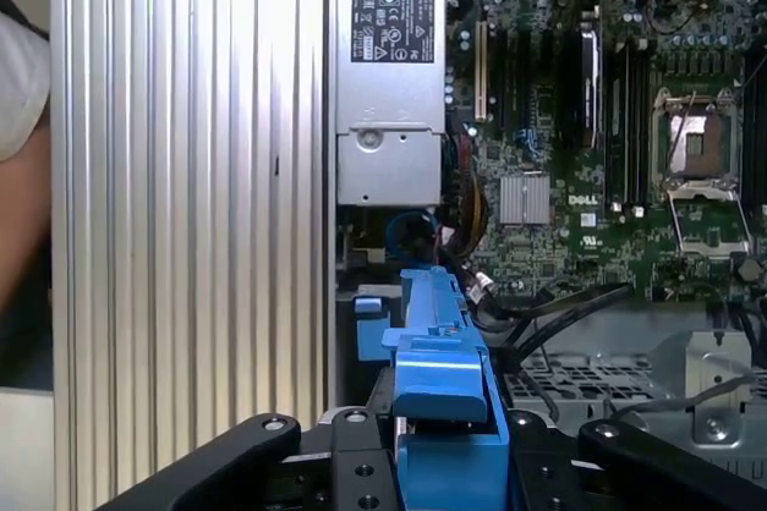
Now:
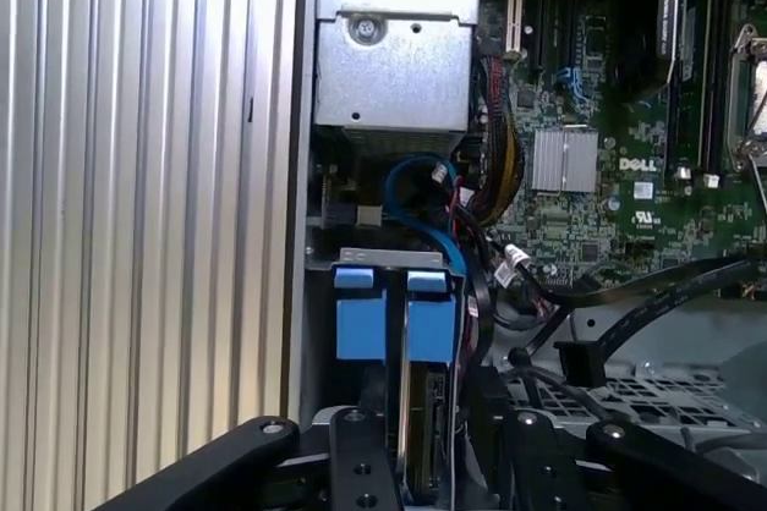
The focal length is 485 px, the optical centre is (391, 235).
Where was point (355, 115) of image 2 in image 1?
[365, 197]
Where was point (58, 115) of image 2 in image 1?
[125, 177]
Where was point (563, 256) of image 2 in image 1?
[527, 273]
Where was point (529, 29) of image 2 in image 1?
[492, 100]
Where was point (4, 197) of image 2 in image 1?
[86, 243]
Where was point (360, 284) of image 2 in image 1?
[372, 309]
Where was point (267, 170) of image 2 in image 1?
[292, 214]
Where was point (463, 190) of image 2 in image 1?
[445, 230]
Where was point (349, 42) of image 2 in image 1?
[359, 147]
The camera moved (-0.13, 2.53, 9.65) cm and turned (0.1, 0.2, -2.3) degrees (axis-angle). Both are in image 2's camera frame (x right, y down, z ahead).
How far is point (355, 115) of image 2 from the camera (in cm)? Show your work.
Match in image 1: (365, 197)
Lens distortion: small
Corrected for the turn = (365, 197) rotated by (-0.1, -0.2, 2.3) degrees = (365, 197)
Parallax in y = 197 − 115 = 82 px
Pixels from centre = 197 − 235 = -38 px
Depth = (focal length × move down − pixels from centre × move ahead) ÷ parallax = (485 × 2.53 − (-38) × 9.65) ÷ 82 = (1227.05 − (-366.7)) ÷ 82 = 1593.75 ÷ 82 = 19.4 cm
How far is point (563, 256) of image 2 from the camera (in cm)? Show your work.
Match in image 1: (527, 273)
Lens distortion: small
Corrected for the turn = (527, 273) rotated by (-0.1, -0.2, 2.3) degrees = (524, 279)
Parallax in x = 524 − 563 = -39 px
Pixels from centre = 524 − 391 = 133 px
Depth = (focal length × move right − pixels from centre × move ahead) ÷ parallax = (485 × (-0.13) − 133 × 9.65) ÷ (-39) = (-63.05 − 1283.45) ÷ (-39) = -1346.5 ÷ (-39) = 34.5 cm
